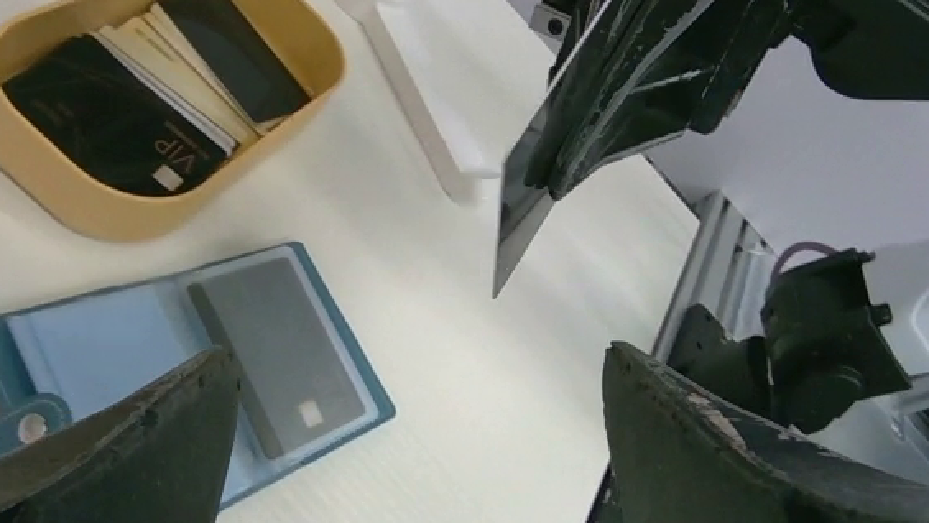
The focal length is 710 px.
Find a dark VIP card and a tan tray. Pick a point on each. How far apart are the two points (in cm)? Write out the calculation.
Dark VIP card: at (117, 130), depth ≈ 31.4 cm
Tan tray: at (112, 216), depth ≈ 28.6 cm
Gap in the image plane ≈ 4.1 cm
Depth gap = 31.4 - 28.6 = 2.8 cm
Total distance = sqrt(gap in the image plane^2 + depth gap^2) = sqrt(4.1^2 + 2.8^2) = 5.0 cm
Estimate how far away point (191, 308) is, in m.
0.311
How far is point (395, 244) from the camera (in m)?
0.416
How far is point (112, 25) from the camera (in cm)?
34.8
